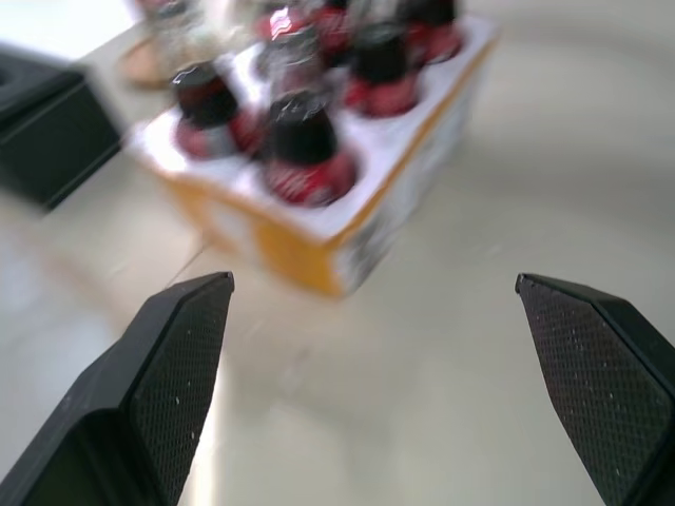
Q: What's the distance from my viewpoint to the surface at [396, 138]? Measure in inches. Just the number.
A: 10.2
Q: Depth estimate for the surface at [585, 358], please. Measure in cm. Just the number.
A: 7.6
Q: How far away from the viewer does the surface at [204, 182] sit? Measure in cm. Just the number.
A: 26.3
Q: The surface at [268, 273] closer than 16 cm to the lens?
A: nope
